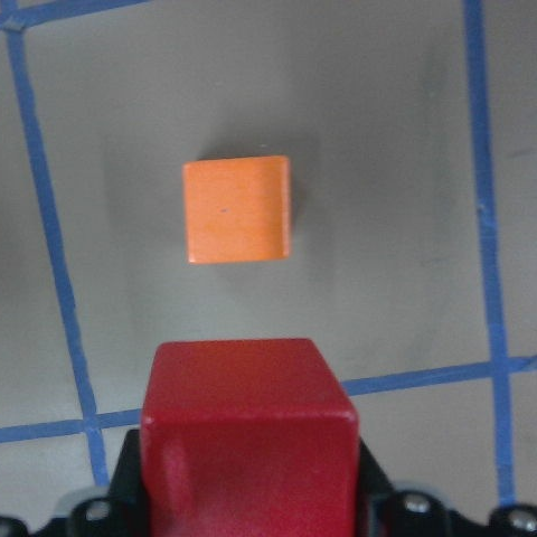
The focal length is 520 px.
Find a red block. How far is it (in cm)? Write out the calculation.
Position in the image: (250, 431)
Edge pixels: (141, 437), (357, 437)
Span in pixels = 357 - 141 = 216 px
Real span ≈ 5.0 cm
Depth = focal length · real span / span in pixels = 520 · 5.0 / 216 = 12.0 cm
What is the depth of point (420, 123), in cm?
28.0
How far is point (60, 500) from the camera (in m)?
0.336
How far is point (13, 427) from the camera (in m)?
0.329
